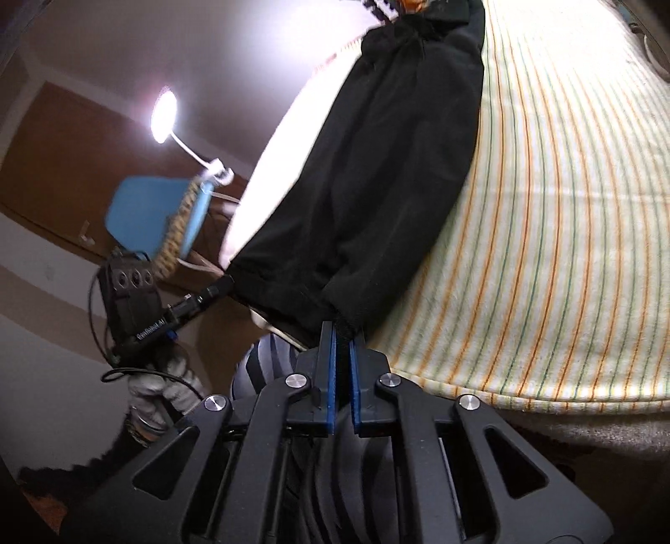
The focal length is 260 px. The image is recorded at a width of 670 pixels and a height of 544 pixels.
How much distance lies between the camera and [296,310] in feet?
0.65

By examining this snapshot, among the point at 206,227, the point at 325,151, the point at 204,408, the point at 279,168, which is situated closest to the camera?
the point at 204,408

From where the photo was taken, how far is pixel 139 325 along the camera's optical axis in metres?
0.18

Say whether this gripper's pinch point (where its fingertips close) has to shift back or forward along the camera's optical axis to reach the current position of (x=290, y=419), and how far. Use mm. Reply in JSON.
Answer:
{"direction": "back", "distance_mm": 64}

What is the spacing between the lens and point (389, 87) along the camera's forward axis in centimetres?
22.9

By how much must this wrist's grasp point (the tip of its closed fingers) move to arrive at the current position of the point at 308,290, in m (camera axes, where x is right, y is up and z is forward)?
(-0.020, 0.019, 0.069)

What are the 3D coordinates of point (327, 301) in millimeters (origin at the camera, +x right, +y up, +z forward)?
(-4, -23, 175)

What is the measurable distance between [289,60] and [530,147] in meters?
0.81

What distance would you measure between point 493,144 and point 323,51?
2.273 feet

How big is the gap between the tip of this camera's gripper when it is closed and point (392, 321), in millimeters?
40

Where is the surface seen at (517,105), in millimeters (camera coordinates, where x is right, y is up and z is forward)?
(127, 112, 116)

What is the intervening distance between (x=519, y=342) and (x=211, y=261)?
971mm

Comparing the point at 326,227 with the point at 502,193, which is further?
the point at 326,227

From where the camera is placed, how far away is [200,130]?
131.6 cm

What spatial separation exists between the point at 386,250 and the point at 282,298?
4.20 inches

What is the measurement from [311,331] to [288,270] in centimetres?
7.0

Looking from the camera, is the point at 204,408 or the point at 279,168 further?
the point at 279,168

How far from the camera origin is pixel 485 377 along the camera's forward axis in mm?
98

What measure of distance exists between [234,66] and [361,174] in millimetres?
910

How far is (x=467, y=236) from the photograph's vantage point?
126 mm

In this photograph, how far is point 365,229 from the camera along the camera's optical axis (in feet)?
0.58

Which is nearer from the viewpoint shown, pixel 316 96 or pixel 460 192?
pixel 460 192

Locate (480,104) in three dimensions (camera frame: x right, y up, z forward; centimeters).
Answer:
(10.7, 11.9, 13.6)

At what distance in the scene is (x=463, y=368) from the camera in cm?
10.8

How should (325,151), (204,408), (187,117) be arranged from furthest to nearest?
(187,117)
(325,151)
(204,408)

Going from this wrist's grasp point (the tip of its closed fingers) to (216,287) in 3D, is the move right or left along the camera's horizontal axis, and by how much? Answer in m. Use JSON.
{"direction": "left", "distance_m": 0.121}

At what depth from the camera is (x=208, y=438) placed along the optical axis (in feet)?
0.17
